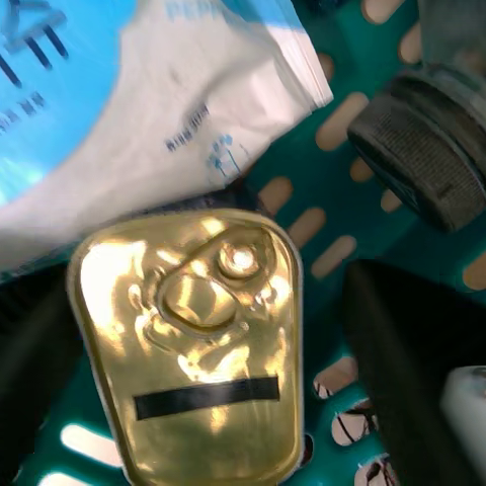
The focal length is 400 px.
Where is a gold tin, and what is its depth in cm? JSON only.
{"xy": [185, 298], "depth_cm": 10.0}
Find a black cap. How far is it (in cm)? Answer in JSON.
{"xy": [421, 142], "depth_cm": 8.8}
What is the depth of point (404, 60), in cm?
12.6
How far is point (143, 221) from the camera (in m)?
0.091
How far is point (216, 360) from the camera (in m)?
0.109
